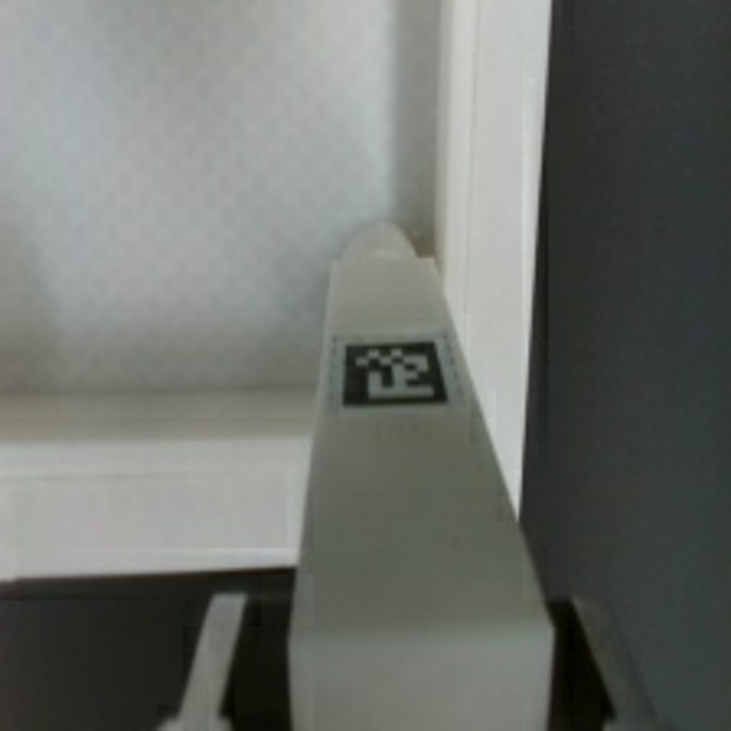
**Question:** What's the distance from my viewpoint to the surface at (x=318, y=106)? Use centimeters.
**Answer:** 17.8 cm

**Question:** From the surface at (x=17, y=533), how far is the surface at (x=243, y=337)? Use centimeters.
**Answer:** 8.3 cm

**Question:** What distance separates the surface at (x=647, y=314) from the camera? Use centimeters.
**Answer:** 19.7 cm

